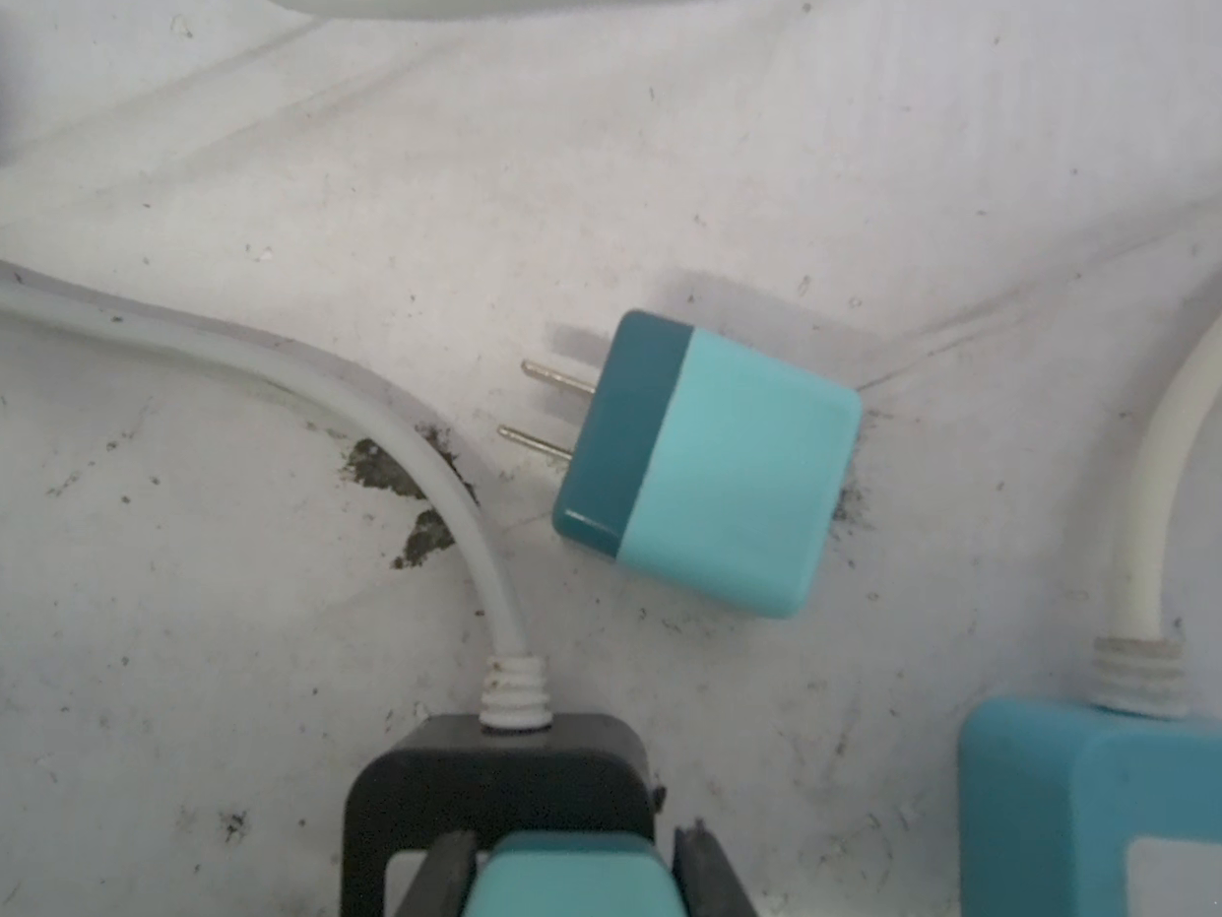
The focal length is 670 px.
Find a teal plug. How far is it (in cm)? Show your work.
Position in the image: (707, 464)
Endpoints: (633, 568), (718, 337)
Size in the image = sqrt((718 - 633)^2 + (568 - 337)^2) = 246 px
True size ≈ 4.0 cm
Depth = focal length * true size / size in the image = 670 * 4.0 / 246 = 10.9 cm
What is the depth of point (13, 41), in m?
0.168
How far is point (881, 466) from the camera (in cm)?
13.6
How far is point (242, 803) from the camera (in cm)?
13.5
